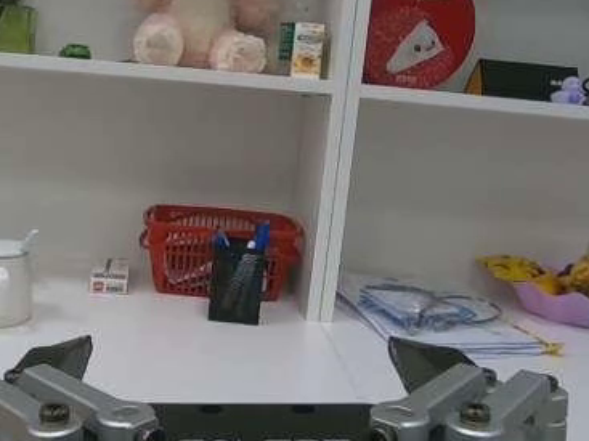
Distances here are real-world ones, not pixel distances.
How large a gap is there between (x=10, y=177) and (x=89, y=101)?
0.196 meters

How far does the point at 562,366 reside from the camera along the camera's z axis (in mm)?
891

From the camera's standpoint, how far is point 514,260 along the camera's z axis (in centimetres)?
114.0

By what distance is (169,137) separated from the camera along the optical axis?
1.090 meters

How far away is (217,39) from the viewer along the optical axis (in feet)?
3.067

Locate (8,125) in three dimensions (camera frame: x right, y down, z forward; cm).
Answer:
(-49.9, -16.6, 104.3)

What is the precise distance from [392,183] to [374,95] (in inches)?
12.33

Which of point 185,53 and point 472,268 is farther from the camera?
point 472,268

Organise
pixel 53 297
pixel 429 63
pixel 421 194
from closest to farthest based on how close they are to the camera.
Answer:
pixel 53 297 → pixel 429 63 → pixel 421 194

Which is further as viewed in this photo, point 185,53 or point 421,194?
point 421,194

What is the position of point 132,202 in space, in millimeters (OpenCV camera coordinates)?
(-290, -32, 1102)

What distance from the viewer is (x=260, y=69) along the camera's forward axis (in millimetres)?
909

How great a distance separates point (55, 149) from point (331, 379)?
0.641 m

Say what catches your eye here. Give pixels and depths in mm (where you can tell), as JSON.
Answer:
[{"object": "black pen holder", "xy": [236, 284], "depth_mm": 876}, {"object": "red mesh basket", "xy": [186, 246]}, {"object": "blue pen", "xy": [257, 238], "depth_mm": 903}, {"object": "shallow purple dish", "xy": [572, 297], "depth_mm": 1038}]

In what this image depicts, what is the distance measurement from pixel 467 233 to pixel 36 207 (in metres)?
0.790

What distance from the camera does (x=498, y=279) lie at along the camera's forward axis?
1.229 meters

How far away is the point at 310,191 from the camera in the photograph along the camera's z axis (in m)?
0.991

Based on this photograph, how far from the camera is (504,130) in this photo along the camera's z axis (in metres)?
1.183
